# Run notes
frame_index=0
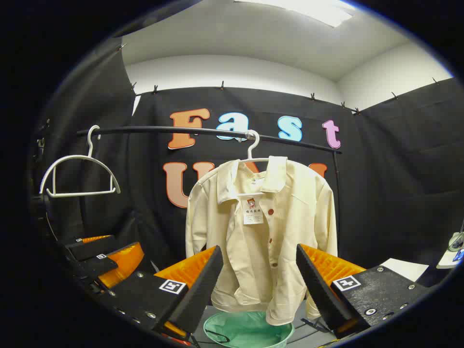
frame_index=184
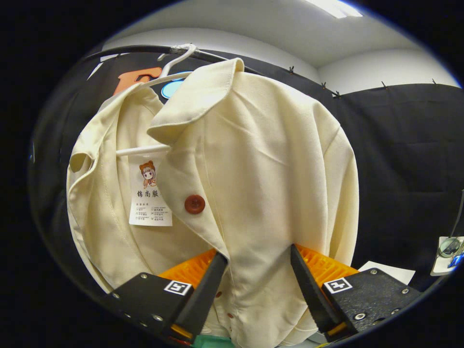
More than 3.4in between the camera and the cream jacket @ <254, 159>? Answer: Yes
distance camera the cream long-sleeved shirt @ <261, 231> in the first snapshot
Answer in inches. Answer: About 16in
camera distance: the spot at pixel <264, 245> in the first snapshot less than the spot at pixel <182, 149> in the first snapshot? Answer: Yes
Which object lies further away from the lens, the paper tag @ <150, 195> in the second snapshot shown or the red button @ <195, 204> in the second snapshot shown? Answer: The paper tag
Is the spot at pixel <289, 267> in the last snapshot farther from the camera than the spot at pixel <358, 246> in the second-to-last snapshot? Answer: No
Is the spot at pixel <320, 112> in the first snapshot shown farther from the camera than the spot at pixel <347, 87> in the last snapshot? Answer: No
